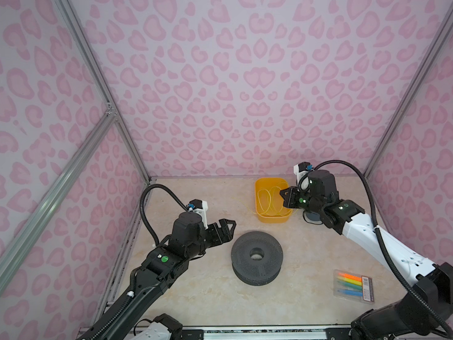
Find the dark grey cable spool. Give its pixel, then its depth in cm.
(256, 260), 86.2 cm
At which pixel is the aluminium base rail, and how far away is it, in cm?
(282, 339), 76.3 cm
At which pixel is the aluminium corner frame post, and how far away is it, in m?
(88, 56), 0.787 m
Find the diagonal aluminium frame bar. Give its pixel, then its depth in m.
(12, 248), 0.537 m
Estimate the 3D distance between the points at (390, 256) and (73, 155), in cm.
94.2
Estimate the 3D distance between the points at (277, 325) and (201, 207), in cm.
48.6
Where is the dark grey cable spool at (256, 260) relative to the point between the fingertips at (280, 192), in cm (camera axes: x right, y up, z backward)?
-8.0, -25.6, -5.5
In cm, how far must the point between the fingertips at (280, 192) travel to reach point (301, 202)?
13.0
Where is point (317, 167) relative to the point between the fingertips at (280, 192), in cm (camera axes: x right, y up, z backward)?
9.7, 7.5, 10.9
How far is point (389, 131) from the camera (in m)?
1.028
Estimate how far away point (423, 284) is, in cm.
41.3
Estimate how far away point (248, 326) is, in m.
0.785
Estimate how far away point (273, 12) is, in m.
0.745
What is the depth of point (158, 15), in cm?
74.2
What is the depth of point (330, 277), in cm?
88.8
